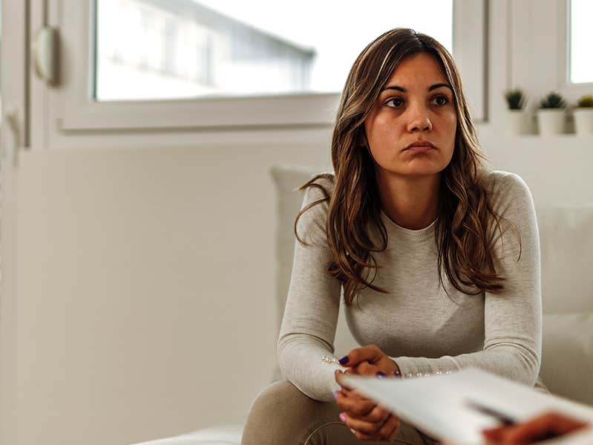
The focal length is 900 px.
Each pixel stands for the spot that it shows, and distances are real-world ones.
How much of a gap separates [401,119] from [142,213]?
3.97 feet

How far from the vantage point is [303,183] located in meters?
1.92

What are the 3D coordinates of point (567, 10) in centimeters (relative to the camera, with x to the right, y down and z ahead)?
(67, -53, 222)

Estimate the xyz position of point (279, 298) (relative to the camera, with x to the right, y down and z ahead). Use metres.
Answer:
(-0.04, 0.16, 1.89)

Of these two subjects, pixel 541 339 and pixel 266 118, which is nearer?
pixel 541 339

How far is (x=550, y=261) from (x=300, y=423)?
66 centimetres

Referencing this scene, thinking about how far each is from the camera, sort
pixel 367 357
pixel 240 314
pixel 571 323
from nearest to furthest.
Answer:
pixel 367 357, pixel 571 323, pixel 240 314

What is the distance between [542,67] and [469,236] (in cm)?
87

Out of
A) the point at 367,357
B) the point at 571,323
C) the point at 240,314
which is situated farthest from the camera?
the point at 240,314

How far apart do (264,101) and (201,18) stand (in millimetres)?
349

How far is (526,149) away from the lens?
2112 mm

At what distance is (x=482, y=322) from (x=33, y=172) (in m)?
1.58

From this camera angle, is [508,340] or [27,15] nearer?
[508,340]

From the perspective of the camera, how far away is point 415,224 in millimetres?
1647

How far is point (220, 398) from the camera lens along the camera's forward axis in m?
2.47

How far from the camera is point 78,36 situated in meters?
2.73

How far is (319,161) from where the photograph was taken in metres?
2.34

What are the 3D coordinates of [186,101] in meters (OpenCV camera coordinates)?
(-0.32, -0.35, 2.64)

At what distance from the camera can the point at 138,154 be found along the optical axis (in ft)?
8.44

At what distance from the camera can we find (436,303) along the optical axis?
1.56 metres

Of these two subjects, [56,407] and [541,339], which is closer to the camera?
[541,339]

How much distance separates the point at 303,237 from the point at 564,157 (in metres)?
0.78

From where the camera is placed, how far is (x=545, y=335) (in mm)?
1688
